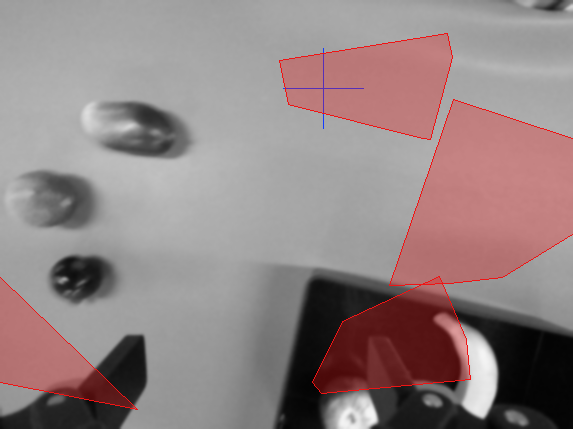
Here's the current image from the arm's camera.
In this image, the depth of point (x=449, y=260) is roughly 49.1 cm.
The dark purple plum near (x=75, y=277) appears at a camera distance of 47.3 cm.
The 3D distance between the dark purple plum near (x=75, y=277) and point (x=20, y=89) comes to 28.1 cm.
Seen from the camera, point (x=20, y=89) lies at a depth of 52.0 cm.
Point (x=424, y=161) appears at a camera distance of 48.8 cm.
